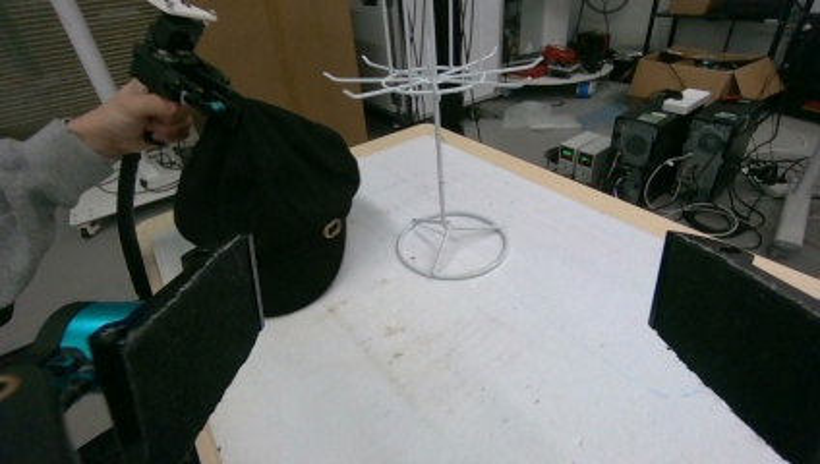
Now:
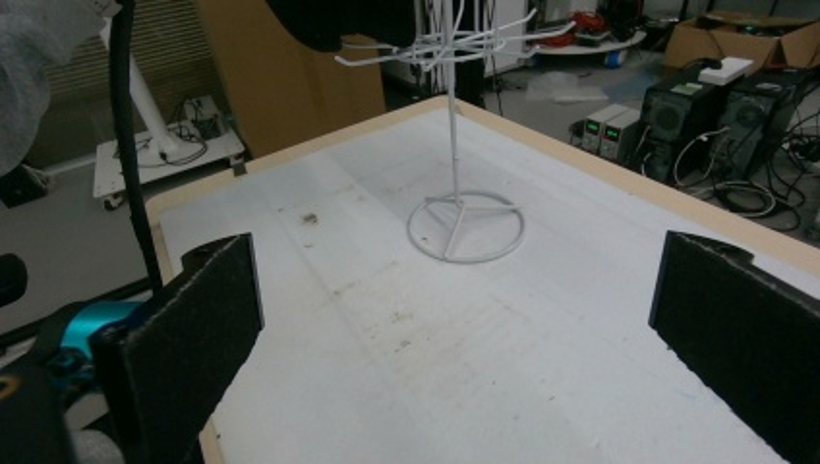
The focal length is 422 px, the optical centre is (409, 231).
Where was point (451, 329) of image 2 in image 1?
[441, 341]
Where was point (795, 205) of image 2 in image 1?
[757, 225]
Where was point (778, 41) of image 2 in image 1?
[732, 74]
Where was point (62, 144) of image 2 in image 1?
hidden
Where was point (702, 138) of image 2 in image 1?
[669, 163]
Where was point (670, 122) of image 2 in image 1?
[638, 148]
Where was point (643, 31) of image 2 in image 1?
[610, 64]
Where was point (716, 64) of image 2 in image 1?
[678, 95]
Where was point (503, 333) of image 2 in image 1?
[490, 343]
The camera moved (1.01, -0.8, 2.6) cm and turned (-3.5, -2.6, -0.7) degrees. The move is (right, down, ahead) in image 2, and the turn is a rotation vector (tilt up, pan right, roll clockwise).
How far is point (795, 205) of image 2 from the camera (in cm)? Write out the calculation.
In image 1: (757, 225)
Lens distortion: small
With the camera's turn undone = (757, 225) rotated by (3.5, 2.6, 0.7) degrees = (792, 203)
Disparity in x = 792 - 795 = -3 px, too small to triangulate
Depth by eye ≈ 141.1 cm
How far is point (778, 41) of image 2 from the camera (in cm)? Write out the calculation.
In image 1: (732, 74)
Lens distortion: small
With the camera's turn undone = (732, 74) rotated by (3.5, 2.6, 0.7) degrees = (775, 42)
Disparity in x = 775 - 778 = -3 px, too small to triangulate
Depth by eye ≈ 213.9 cm
